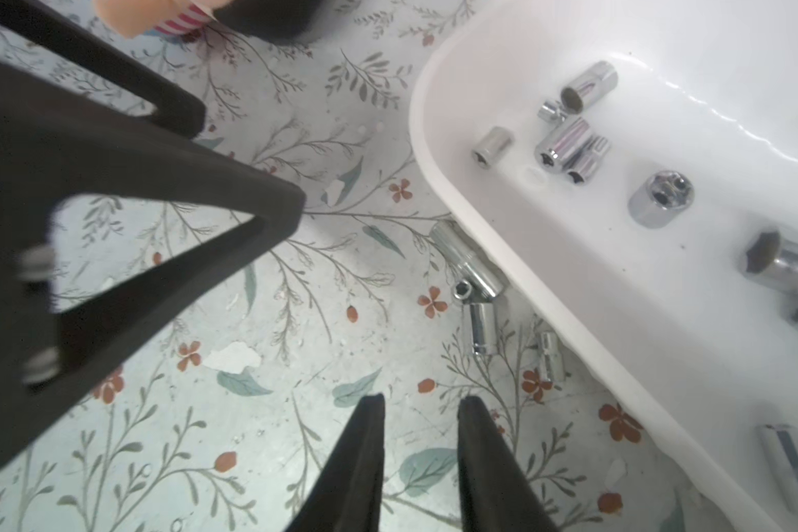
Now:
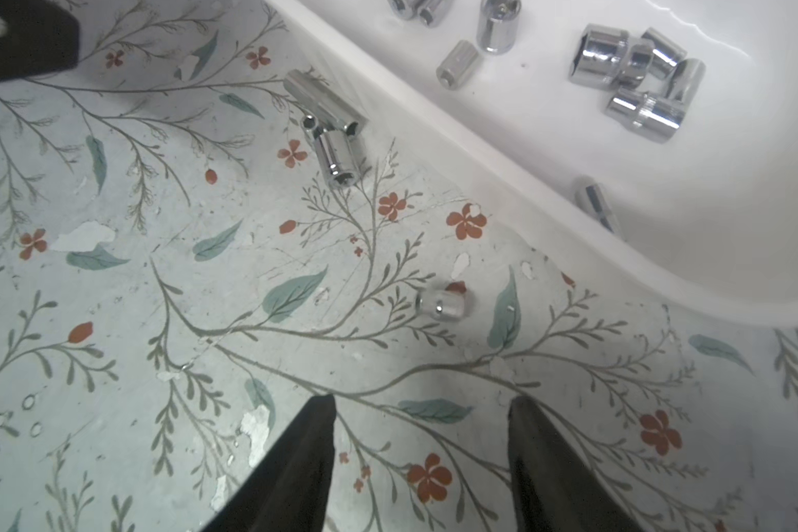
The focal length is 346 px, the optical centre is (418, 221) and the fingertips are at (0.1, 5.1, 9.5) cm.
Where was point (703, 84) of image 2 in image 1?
out of view
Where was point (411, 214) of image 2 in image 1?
[558, 397]
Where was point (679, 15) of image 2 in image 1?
out of view
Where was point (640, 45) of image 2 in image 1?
out of view
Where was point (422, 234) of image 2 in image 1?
[571, 424]
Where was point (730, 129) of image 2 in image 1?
out of view
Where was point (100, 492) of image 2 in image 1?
out of view
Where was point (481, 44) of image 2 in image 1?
[632, 212]
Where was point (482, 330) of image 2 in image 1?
out of view
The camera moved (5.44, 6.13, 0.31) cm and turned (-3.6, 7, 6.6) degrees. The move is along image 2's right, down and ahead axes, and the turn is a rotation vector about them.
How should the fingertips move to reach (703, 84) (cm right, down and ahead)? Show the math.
In image 1: out of view, so can't triangulate
Estimated depth ≈ 16.8 cm
Right of the camera ≈ 13.9 cm
Down from the camera ≈ -6.2 cm
Offset = (right, down, depth) - fingertips = (13.9, -6.2, 16.8) - (0.1, 5.1, 9.5) = (13.8, -11.3, 7.3) cm
If I closed now, would that point be between the fingertips? no
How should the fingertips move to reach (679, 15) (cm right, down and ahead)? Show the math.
In image 1: out of view, so can't triangulate
Estimated depth ≈ 16.7 cm
Right of the camera ≈ 12.7 cm
Down from the camera ≈ -9.3 cm
Offset = (right, down, depth) - fingertips = (12.7, -9.3, 16.7) - (0.1, 5.1, 9.5) = (12.6, -14.4, 7.2) cm
If I closed now, would that point be between the fingertips? no
